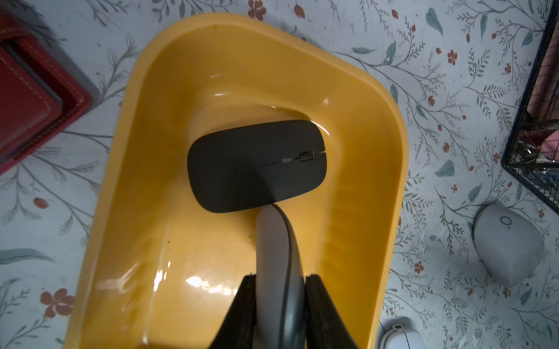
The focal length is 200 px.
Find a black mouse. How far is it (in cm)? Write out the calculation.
Position in the image: (257, 165)
Edge pixels: (189, 178), (325, 152)
Span in the image = sqrt((325 - 189)**2 + (178 - 152)**2) = 138 px
Actual span ~ 10.6 cm
Distance = focal length * actual span / span in the image = 200 * 10.6 / 138 = 15.4 cm
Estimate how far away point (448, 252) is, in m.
0.241
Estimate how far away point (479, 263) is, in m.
0.260
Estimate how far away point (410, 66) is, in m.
0.213
